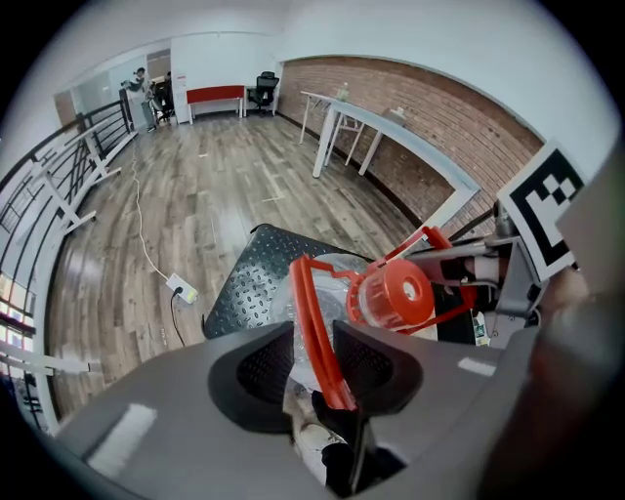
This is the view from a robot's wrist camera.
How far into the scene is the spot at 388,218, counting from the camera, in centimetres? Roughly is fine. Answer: 136 cm.
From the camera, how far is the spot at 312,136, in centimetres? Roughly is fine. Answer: 230 cm.
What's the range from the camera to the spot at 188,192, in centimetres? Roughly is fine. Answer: 98 cm.
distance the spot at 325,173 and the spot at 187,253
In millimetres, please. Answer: 1524 mm.
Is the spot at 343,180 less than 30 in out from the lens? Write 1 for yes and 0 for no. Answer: 0
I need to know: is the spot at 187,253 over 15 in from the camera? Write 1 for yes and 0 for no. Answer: 1
